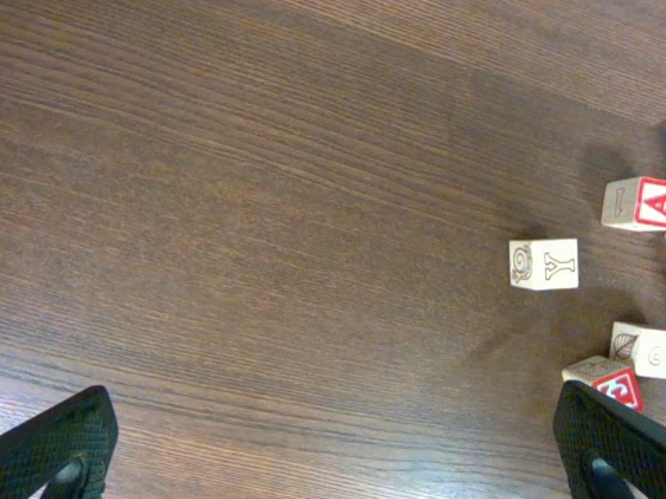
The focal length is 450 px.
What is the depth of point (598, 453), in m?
0.079
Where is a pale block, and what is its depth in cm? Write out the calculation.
Position in the image: (545, 269)
Edge pixels: (543, 239), (545, 288)
Span in the image = √((545 − 543)² + (288 − 239)²) = 49 px
True span ≈ 3.0 cm
Depth = focal length × true span / span in the image = 450 × 3.0 / 49 = 27.6 cm
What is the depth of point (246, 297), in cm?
28.3
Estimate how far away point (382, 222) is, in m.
0.292
